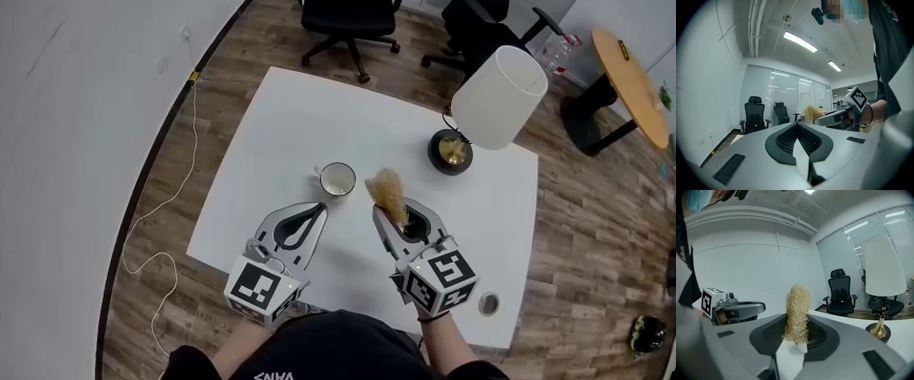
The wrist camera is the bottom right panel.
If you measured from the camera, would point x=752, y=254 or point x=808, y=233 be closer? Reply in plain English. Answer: Of point x=752, y=254 and point x=808, y=233, the lower depth value goes to point x=752, y=254.
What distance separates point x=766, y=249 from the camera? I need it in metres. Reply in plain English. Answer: Relative to the camera, point x=766, y=249 sits at a depth of 1.37m.
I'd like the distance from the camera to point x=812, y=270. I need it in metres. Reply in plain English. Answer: The camera is separated from point x=812, y=270 by 2.08m.
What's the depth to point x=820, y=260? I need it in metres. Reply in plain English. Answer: Point x=820, y=260 sits 2.04m from the camera.
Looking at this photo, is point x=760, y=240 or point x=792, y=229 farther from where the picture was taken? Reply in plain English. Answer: Of point x=760, y=240 and point x=792, y=229, the camera is farther from point x=792, y=229.
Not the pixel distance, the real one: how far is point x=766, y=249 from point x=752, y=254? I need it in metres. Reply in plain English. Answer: Straight-line distance, point x=766, y=249 to point x=752, y=254: 0.36m.
